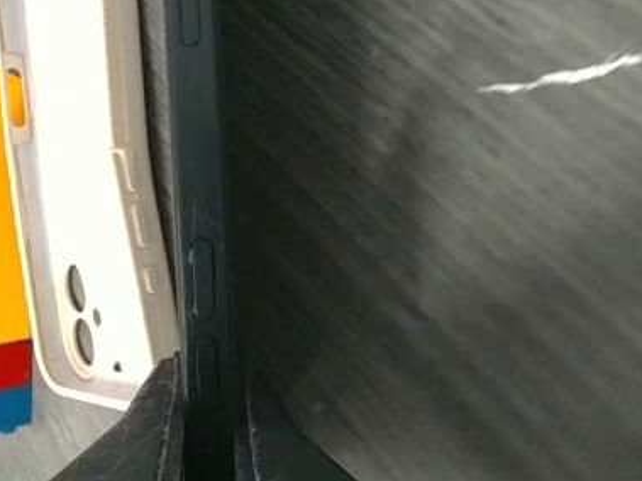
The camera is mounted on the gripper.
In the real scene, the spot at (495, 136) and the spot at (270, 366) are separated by 7.3 cm, point to point.
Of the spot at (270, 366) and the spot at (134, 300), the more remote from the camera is the spot at (134, 300).
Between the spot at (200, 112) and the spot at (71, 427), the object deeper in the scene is the spot at (71, 427).
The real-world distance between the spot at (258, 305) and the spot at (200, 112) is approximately 6.9 cm.
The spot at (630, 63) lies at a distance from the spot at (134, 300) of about 13.8 cm.
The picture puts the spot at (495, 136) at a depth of 11.7 cm.
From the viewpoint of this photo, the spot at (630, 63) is 10.2 cm away.
